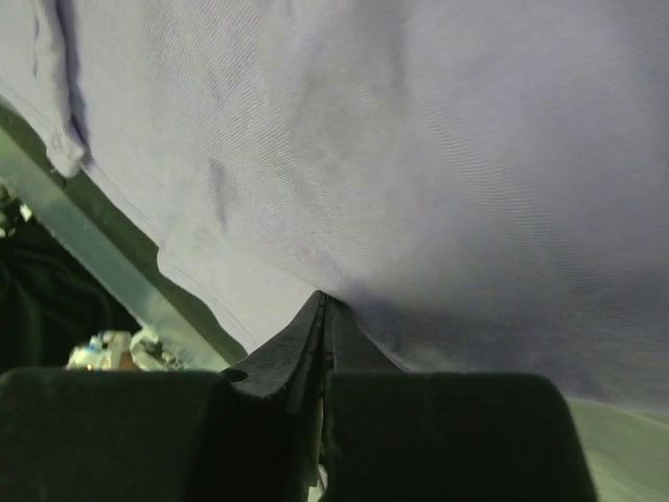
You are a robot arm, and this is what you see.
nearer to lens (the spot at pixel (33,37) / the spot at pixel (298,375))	spot at pixel (298,375)
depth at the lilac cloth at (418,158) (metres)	0.089
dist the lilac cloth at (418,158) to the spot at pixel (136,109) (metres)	0.124
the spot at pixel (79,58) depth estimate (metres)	0.161
